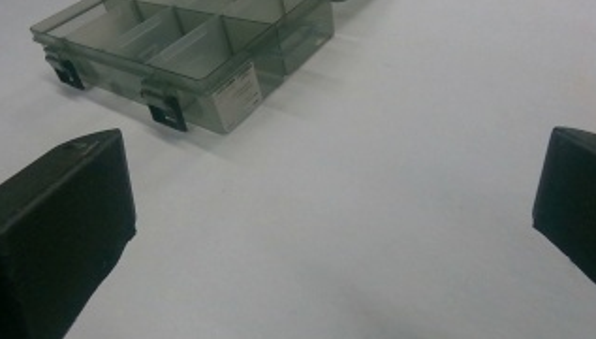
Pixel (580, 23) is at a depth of 0.257 metres.
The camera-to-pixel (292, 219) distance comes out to 0.192 metres.
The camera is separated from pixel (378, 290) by 0.161 metres.
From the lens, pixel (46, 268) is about 0.063 metres away.
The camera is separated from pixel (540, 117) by 0.207 metres.
